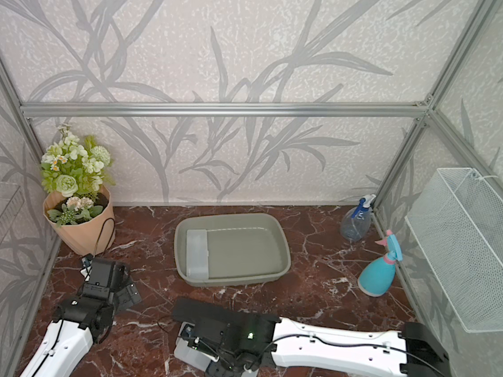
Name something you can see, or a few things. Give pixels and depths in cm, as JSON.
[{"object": "translucent white pencil case", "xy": [196, 253], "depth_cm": 106.6}, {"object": "clear blue spray bottle", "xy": [355, 226], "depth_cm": 114.9}, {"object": "white wire mesh basket", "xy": [481, 271], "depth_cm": 78.8}]
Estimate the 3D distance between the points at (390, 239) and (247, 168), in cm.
51.2
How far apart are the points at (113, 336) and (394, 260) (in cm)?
79.7
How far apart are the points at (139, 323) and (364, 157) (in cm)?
92.0
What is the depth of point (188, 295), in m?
0.996
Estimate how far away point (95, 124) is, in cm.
101.7
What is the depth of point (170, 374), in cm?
84.8
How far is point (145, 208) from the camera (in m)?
1.231
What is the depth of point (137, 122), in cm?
101.6
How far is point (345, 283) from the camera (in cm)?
102.1
